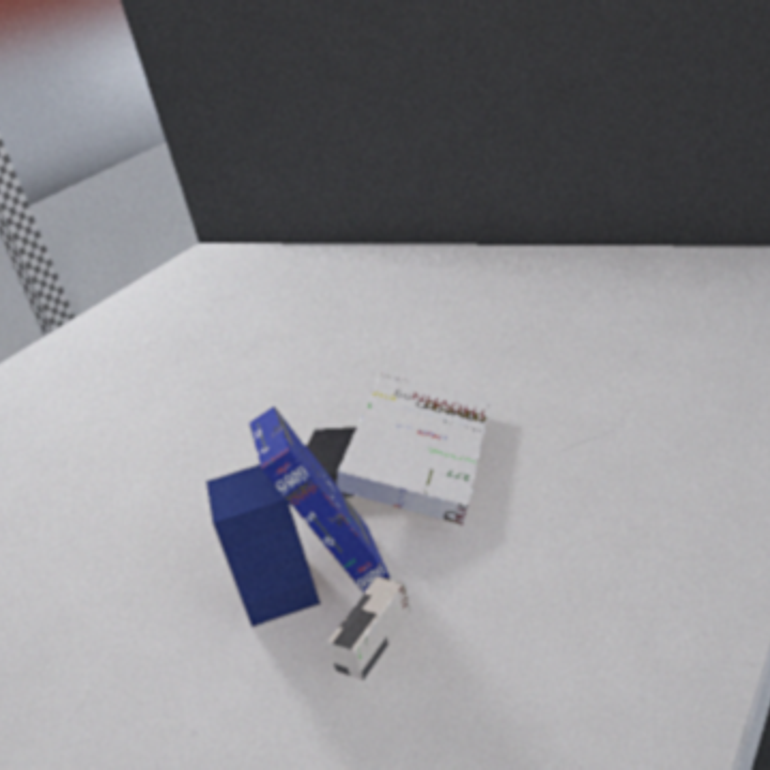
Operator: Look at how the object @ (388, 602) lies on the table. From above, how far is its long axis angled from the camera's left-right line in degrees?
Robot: 60
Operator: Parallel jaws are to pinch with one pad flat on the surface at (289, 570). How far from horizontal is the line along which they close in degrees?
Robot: 0
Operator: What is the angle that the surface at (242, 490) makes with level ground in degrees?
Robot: 0
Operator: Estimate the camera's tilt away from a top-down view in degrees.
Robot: 62
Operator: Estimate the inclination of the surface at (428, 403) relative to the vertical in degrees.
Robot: 69
